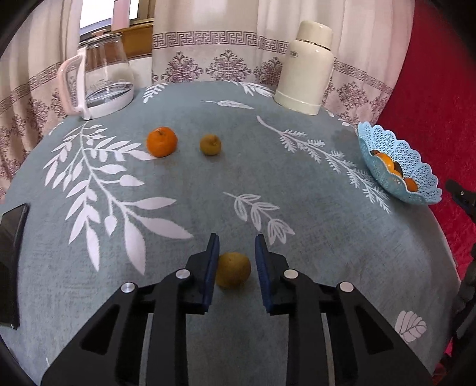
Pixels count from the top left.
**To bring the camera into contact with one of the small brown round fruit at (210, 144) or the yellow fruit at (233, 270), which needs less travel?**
the yellow fruit

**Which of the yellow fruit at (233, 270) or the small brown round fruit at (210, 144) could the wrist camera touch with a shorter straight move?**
the yellow fruit

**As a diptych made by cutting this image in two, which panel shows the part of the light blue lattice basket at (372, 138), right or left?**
right

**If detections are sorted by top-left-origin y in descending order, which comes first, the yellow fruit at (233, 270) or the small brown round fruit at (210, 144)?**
the yellow fruit

